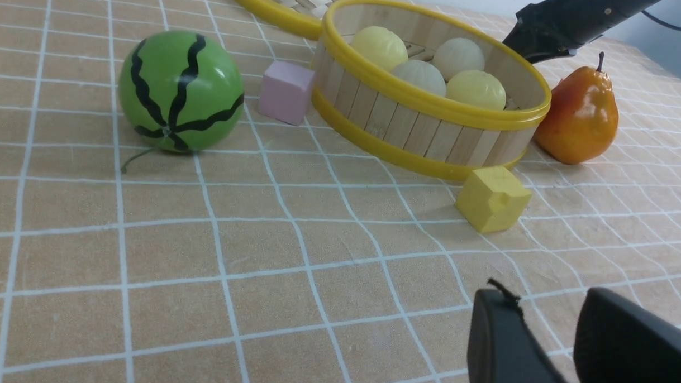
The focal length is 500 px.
Where in the image do you see a watermelon ball, and how far from the camera (in millimeters)? Don't guess: give "n/a" if it isn't shown. -> x=179, y=90, 288 millimeters
Tell me if point x=157, y=296 is nearer to the camera than 500 millimeters. -> yes
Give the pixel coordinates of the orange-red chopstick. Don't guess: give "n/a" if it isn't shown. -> n/a
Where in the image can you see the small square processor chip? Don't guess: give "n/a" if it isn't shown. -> n/a
Given point x=418, y=152 and point x=419, y=349, return the one closer to the camera. -> That would be point x=419, y=349.
What is the distance between the camera and the pear in millimeters? Don't guess: give "n/a" if it isn't shown. -> 467 millimeters or so.
